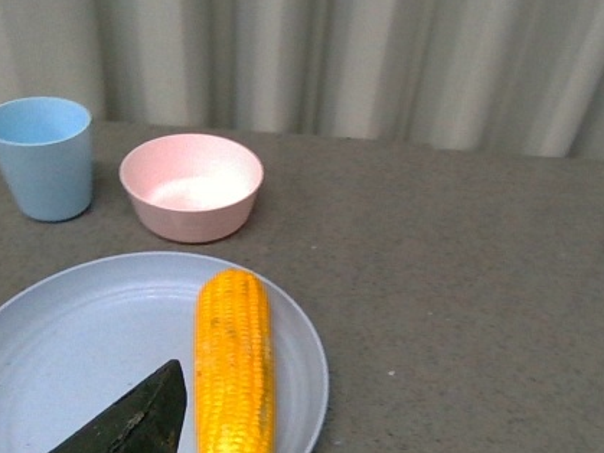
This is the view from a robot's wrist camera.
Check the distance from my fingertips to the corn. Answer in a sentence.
Distance from the claw tips to the corn is estimated at 10.3 in.
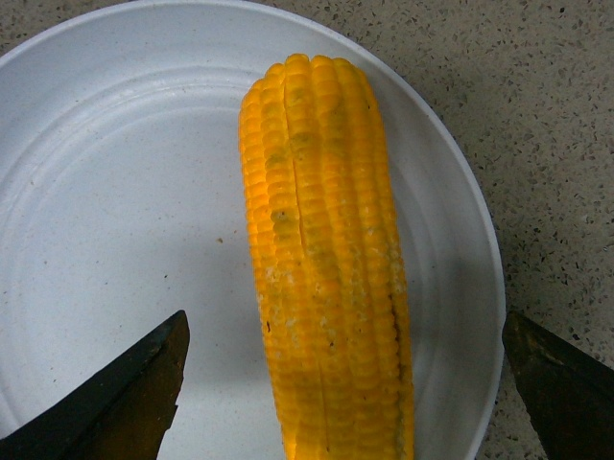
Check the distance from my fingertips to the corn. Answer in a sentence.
Distance from the claw tips to the corn is estimated at 0.5 in.
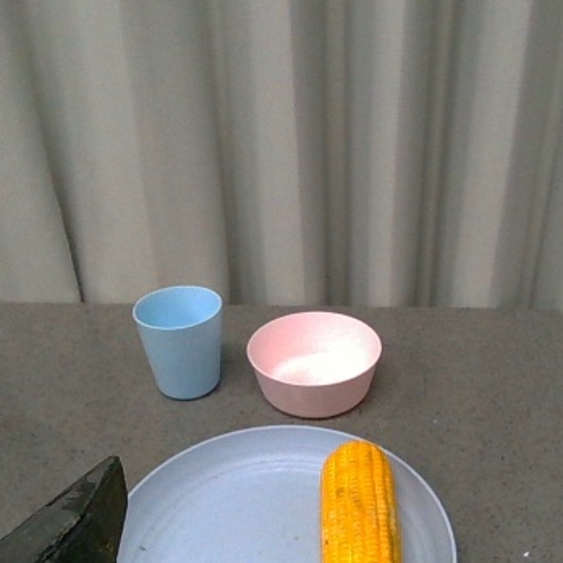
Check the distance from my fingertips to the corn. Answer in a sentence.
Distance from the claw tips to the corn is estimated at 11.6 in.
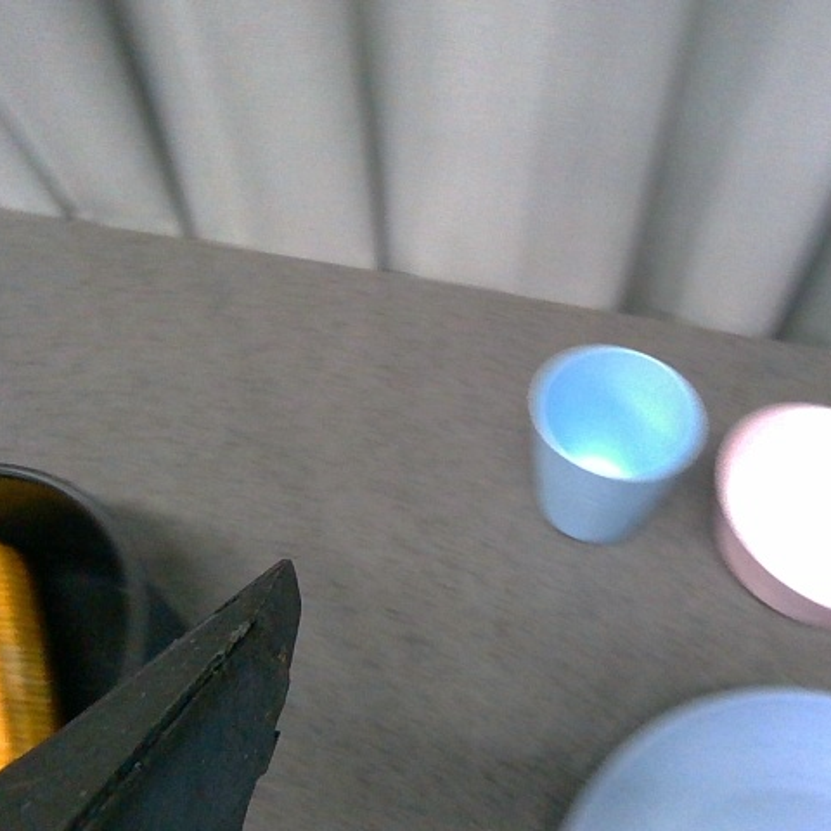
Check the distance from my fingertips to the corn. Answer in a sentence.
Distance from the claw tips to the corn is estimated at 10.6 in.
